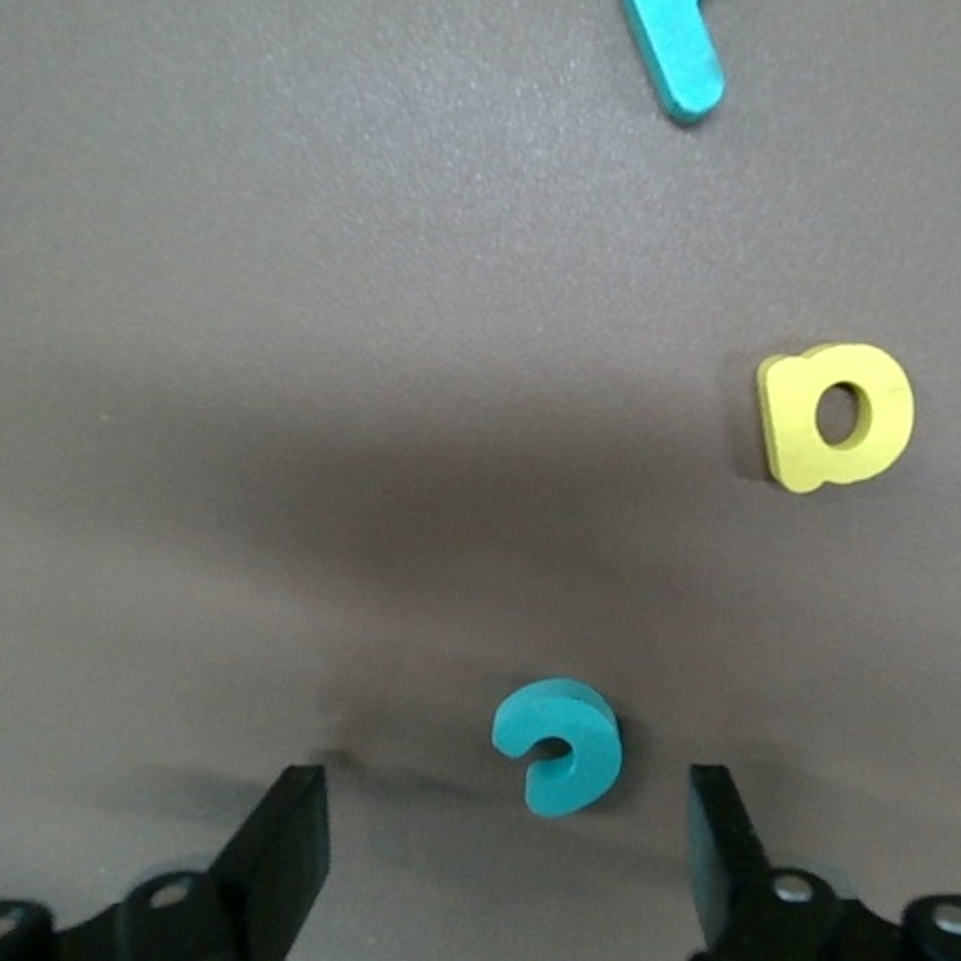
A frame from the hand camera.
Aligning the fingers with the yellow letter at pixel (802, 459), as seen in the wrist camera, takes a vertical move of 0.069 m up.
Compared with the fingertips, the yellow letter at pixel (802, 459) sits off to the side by 0.053 m to the right.
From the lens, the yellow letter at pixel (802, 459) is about 0.142 m away.
